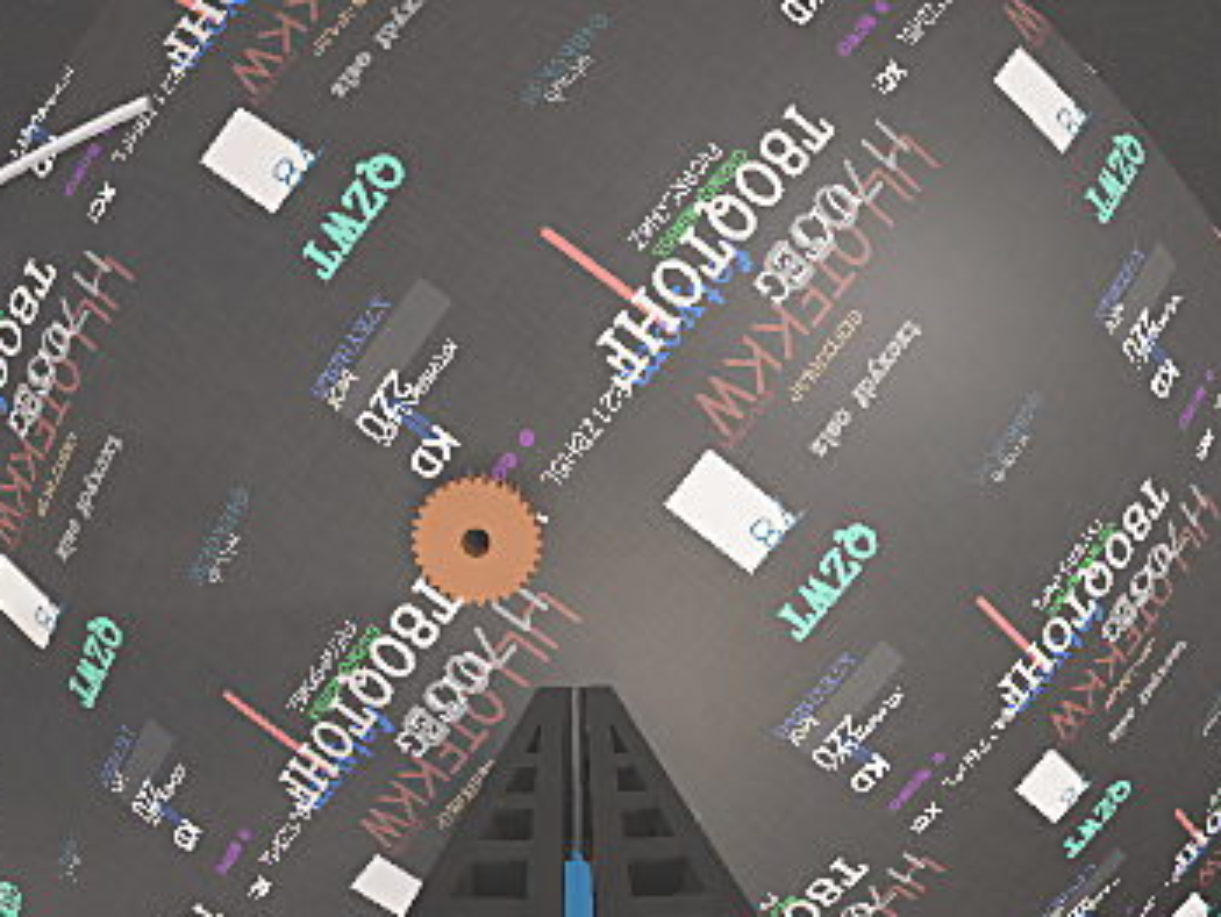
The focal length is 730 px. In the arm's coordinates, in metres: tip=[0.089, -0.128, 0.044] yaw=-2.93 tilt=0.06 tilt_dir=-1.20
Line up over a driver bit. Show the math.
Driver bit: pixel (68, 141)
Where the gripper would land: (576, 537)
Gap right in the picture ~ -0.178 m
Gap up in the picture ~ 0.147 m
Picture right, in the arm's axes = (cos(yaw), sin(yaw)) = (cos(-2.93), sin(-2.93)) = (-0.978, -0.210)
Picture up, in the arm's axes = (-sin(yaw), cos(yaw)) = (0.210, -0.978)
Move = gap right * picture right + gap up * picture up = -0.178 * (-0.978, -0.210) + 0.147 * (0.210, -0.978) = (0.205, -0.106) m
Goal = tip + move = (0.089, -0.128) + (0.205, -0.106) = (0.294, -0.234) m
Length of the move = sqrt(0.205**2 + (-0.106)**2) = 0.231 m
Lined up before the move (within 0.02 m)? 0.231 >= 0.02, so no
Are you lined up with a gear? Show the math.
Gear: pixel (469, 559)
Where the gripper would land: (576, 537)
Gap right in the picture ~ -0.031 m
Gap up in the picture ~ -0.003 m
Picture right, in the arm's axes = (cos(yaw), sin(yaw)) = (cos(-2.93), sin(-2.93)) = (-0.978, -0.210)
Picture up, in the arm's axes = (-sin(yaw), cos(yaw)) = (0.210, -0.978)
Move = gap right * picture right + gap up * picture up = -0.031 * (-0.978, -0.210) + (-0.003) * (0.210, -0.978) = (0.030, 0.009) m
Goal = tip + move = (0.089, -0.128) + (0.030, 0.009) = (0.119, -0.119) m
Length of the move = sqrt(0.030**2 + 0.009**2) = 0.031 m
Lined up (within 0.02 m)? 0.031 >= 0.02, so no
